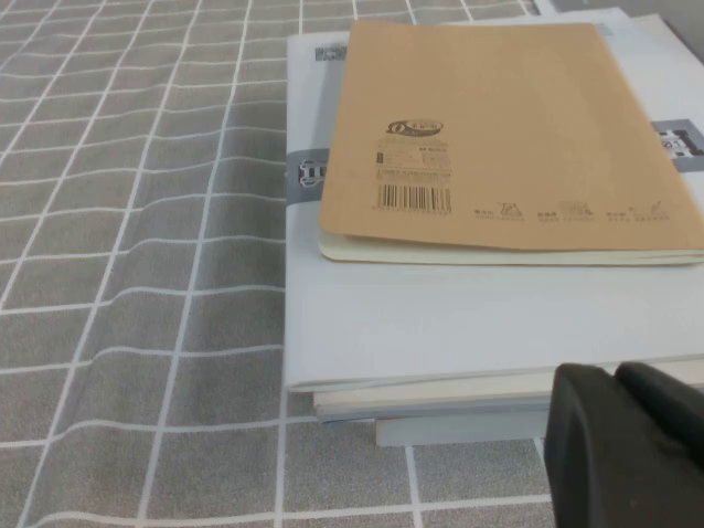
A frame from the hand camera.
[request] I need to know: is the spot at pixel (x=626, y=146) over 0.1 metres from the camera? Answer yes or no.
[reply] yes
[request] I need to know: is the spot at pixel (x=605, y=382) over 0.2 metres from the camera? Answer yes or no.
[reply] no
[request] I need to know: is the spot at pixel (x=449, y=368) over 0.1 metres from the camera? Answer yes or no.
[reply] yes
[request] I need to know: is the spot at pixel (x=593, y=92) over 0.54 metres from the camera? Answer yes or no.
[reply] no
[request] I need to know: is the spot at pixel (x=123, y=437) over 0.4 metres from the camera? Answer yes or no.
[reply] no
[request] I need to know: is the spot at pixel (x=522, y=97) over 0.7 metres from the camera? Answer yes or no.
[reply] no
